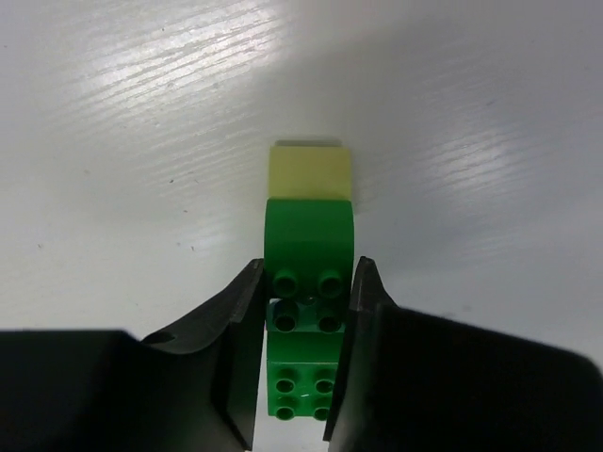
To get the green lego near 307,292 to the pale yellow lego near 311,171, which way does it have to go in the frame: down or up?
up
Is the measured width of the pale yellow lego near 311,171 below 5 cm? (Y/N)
Y
